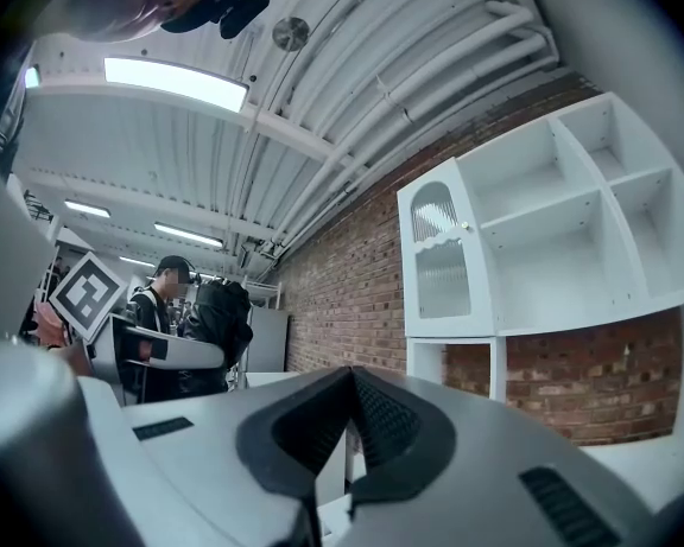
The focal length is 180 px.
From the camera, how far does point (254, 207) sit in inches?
95.83

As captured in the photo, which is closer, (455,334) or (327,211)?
(455,334)

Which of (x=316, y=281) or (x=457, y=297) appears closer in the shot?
(x=457, y=297)

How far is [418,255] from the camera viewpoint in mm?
612

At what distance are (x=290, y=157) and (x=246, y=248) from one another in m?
2.195

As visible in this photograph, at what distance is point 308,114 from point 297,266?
1881mm

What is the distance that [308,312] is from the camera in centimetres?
199.4

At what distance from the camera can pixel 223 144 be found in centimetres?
142.6

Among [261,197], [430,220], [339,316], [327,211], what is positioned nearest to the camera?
[430,220]

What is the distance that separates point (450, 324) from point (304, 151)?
1.623 meters

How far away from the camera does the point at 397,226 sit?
115.0 centimetres

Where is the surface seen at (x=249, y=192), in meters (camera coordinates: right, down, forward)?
(-1.228, -1.070, 2.154)

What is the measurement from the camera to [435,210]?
58.5cm

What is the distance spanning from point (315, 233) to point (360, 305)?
4.606 feet

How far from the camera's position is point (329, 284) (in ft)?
5.687

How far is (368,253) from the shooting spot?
134.3 centimetres

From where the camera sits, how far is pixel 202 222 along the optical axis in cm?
242.4

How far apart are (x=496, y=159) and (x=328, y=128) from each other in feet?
4.474

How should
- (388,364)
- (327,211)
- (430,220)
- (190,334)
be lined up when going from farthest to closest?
1. (327,211)
2. (388,364)
3. (430,220)
4. (190,334)

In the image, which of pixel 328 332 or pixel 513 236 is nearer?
pixel 513 236

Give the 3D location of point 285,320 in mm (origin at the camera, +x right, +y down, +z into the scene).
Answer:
(-758, 630, 2305)

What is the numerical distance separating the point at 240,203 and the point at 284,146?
125.7cm

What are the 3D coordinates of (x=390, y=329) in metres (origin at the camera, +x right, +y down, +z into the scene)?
(0.285, 0.334, 1.016)
